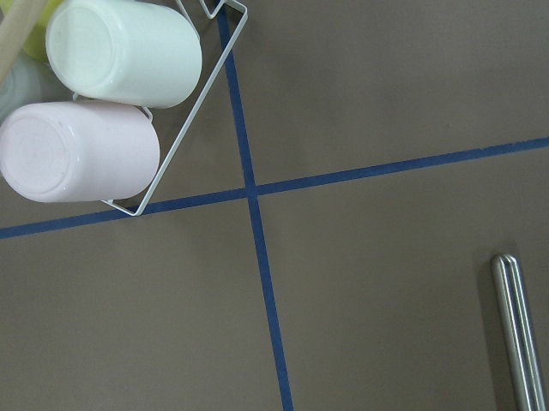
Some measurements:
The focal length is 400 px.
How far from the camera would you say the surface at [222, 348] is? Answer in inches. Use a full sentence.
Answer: The range from the camera to the surface at [222, 348] is 15.2 in.
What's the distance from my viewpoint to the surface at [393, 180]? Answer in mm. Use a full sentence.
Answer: The camera is separated from the surface at [393, 180] by 395 mm.
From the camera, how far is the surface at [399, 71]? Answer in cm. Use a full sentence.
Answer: The distance between the lens and the surface at [399, 71] is 39.7 cm.
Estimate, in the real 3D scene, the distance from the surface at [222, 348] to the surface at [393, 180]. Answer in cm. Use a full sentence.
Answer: The straight-line distance between the surface at [222, 348] and the surface at [393, 180] is 23.5 cm.
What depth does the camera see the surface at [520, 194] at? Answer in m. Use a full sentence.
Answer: Along the camera's viewing axis, the surface at [520, 194] is 0.400 m out.
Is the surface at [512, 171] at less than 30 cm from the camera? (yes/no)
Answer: no
